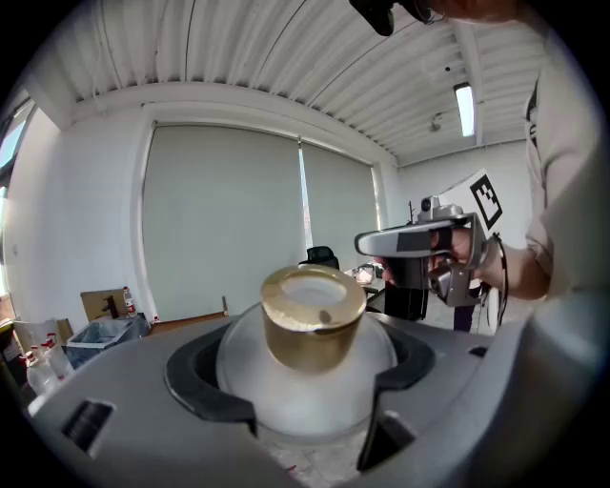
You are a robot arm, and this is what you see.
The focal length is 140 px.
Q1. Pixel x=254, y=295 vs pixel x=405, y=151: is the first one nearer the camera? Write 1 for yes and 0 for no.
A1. 1

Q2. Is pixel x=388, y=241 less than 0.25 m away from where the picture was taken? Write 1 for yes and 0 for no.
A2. 1

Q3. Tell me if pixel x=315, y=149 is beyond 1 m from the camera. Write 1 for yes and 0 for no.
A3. 1

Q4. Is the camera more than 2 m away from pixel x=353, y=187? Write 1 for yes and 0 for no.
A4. 1

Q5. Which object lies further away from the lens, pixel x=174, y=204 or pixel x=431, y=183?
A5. pixel x=431, y=183

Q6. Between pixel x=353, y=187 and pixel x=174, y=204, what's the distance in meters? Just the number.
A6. 2.60

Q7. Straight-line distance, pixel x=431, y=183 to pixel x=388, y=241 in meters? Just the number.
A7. 4.23

